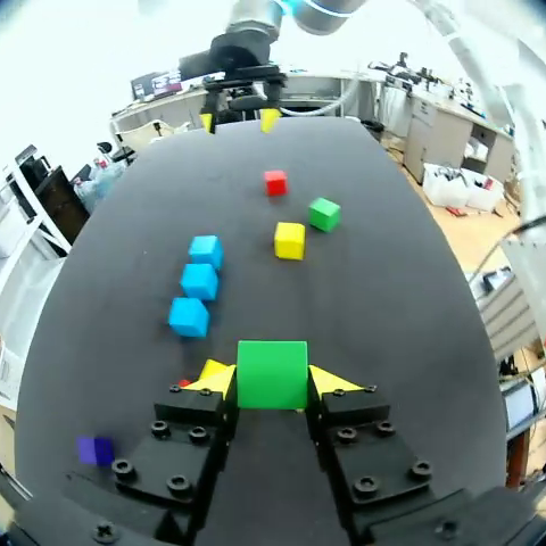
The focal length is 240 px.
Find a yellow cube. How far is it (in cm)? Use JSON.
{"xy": [289, 239], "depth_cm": 27.1}
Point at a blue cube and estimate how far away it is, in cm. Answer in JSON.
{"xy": [188, 313], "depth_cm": 22.4}
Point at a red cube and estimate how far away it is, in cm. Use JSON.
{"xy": [274, 176], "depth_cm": 35.4}
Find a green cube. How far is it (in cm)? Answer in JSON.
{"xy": [272, 372], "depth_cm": 9.7}
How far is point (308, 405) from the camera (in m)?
0.09
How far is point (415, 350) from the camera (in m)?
0.21
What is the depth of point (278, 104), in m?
0.27
